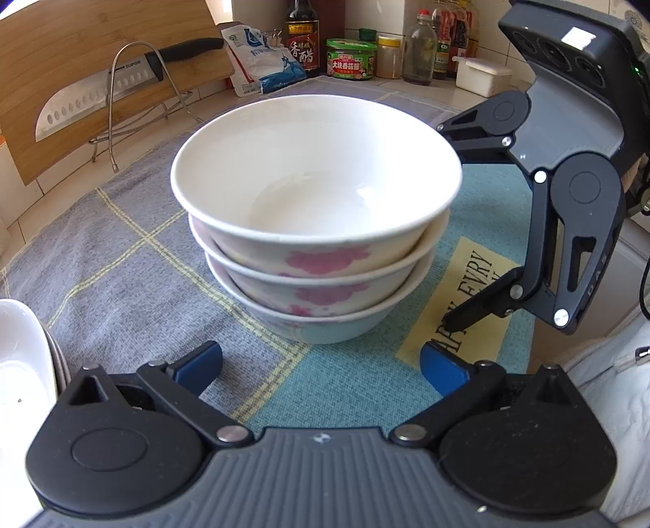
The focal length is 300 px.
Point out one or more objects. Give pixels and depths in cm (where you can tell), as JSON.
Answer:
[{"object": "wooden cutting board", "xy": [81, 61]}, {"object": "cloth", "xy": [134, 260], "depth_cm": 19.6}, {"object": "wire stand", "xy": [134, 102]}, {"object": "knife", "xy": [101, 94], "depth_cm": 24.5}]

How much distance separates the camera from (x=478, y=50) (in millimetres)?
673

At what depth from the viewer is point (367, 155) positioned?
0.152 meters

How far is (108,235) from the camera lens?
21.6 centimetres

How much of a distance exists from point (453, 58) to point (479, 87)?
9.1cm

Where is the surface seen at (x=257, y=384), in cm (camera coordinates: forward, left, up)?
(14.2, 3.2, -5.6)

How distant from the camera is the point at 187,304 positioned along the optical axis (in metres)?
0.173

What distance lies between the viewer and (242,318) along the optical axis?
0.550 feet

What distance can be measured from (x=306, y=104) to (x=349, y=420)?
0.162 m

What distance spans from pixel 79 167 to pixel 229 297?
380mm

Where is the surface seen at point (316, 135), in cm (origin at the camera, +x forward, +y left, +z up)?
(15.4, 0.3, 7.5)

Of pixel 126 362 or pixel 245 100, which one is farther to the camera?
pixel 245 100

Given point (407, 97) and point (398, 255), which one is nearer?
point (398, 255)

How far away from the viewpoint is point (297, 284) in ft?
0.299

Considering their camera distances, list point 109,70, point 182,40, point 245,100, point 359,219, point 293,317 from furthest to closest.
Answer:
point 245,100 → point 182,40 → point 109,70 → point 359,219 → point 293,317

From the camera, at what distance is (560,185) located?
0.110 m

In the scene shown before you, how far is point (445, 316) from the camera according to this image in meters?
0.160

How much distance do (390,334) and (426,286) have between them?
4.4cm
